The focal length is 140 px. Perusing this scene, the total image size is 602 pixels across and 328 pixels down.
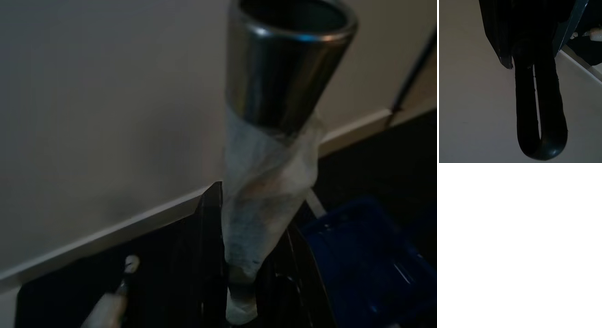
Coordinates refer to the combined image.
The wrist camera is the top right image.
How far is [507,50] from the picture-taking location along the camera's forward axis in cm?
7.4

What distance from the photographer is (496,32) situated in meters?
0.065

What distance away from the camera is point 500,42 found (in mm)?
69

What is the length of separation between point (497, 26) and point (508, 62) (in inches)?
0.99

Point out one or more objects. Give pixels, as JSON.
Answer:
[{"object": "looped black handle", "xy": [541, 112]}]

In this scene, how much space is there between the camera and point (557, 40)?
0.238ft

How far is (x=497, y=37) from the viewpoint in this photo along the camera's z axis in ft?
0.220

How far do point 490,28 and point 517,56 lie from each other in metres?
0.019

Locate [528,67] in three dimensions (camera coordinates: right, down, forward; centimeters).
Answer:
(0.4, -0.6, 6.7)

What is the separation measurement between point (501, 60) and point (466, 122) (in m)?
0.303

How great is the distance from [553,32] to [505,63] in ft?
0.109

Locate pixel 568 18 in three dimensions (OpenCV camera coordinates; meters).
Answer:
(0.021, -0.028, 0.063)

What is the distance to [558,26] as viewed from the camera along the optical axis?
6.6 cm

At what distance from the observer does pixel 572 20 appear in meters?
0.064

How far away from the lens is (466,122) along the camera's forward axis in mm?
336
